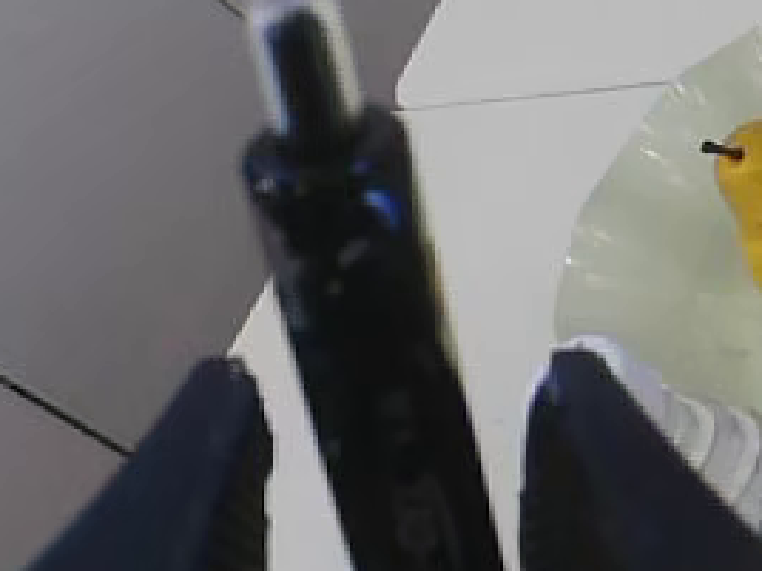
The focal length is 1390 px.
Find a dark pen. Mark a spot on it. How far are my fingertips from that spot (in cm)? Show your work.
Where the fingertips would meet: pixel (381, 394), depth ≈ 12.1 cm
Dark pen: pixel (328, 171), depth ≈ 9.5 cm
Forward = object depth - fingertip depth = 9.5 - 12.1 = -2.6 cm
Right of the fingertips ≈ -0.3 cm
Down from the fingertips ≈ -2.1 cm
Total distance = sqrt(forward^2 + right^2 + down^2) = sqrt((-2.6)^2 + (-0.3)^2 + (-2.1)^2) = 3.4 cm
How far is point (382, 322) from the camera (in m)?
0.099
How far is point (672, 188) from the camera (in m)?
0.587
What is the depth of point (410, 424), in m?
0.101
